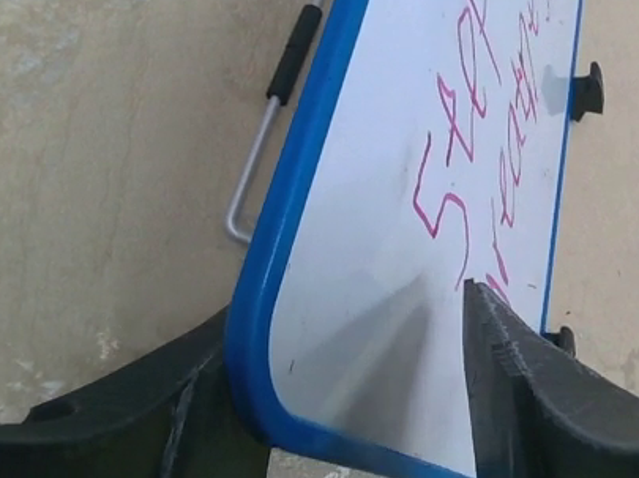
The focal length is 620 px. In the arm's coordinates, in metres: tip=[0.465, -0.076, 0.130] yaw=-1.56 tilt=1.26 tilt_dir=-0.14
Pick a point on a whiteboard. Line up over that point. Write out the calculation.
Whiteboard: at (415, 186)
Going straight down, the gripper lands at: (375, 294)
Offset right in the picture: about 0.004 m
Offset up in the picture: about 0.024 m
Picture right, in the arm's axes = (cos(yaw), sin(yaw)) = (cos(-1.56), sin(-1.56)) = (0.011, -1.000)
Picture up, in the arm's axes = (-sin(yaw), cos(yaw)) = (1.000, 0.011)
Move = offset right * picture right + offset up * picture up = 0.004 * (0.011, -1.000) + 0.024 * (1.000, 0.011) = (0.024, -0.004) m
New position = tip + move = (0.465, -0.076) + (0.024, -0.004) = (0.489, -0.080) m
Length of the move = sqrt(0.024^2 + (-0.004)^2) = 0.024 m
Lined up before the move (within 0.02 m)? 0.024 >= 0.02, so no
